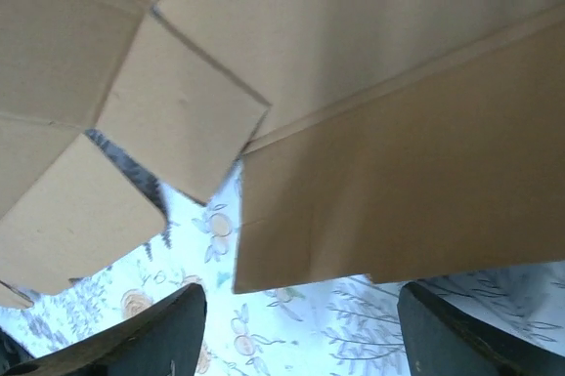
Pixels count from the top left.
Prompt: Is the cardboard near 532,155 less than 0.04 meters from the gripper's fingertips?
Response: no

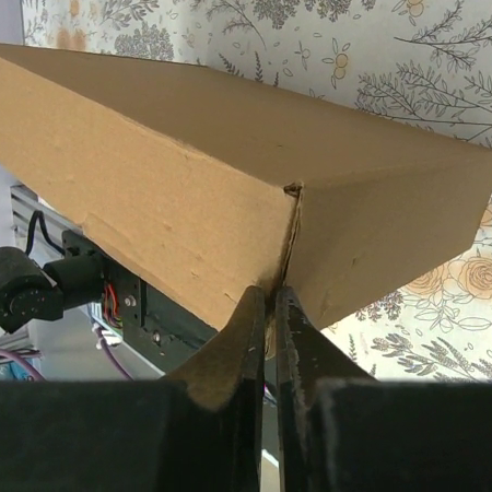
Prompt: Is the box near 239,185 less than 0.02 meters from the gripper's fingertips?
Response: no

